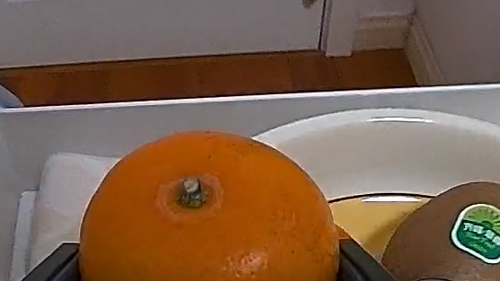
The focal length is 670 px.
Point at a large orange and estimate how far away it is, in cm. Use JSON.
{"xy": [206, 237], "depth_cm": 12.3}
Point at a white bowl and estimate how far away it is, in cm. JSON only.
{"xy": [355, 153], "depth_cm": 23.5}
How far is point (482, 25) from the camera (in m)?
1.030
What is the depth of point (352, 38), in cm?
139.1
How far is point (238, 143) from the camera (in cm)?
14.1
